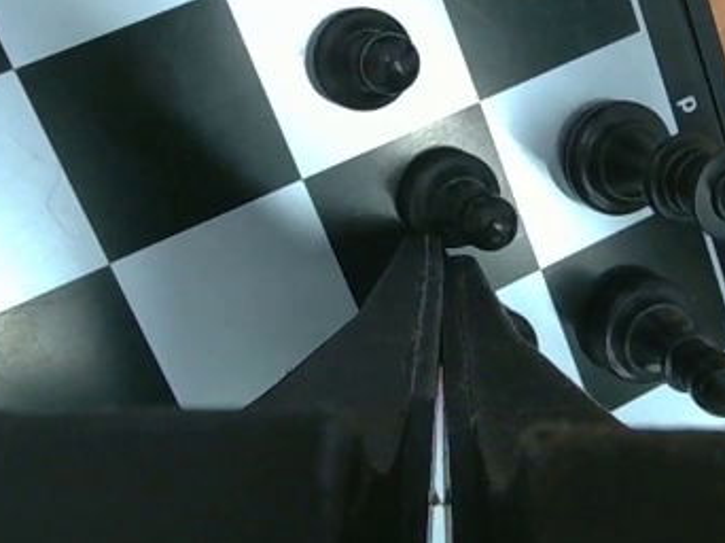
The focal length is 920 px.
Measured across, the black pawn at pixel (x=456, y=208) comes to 14 mm.
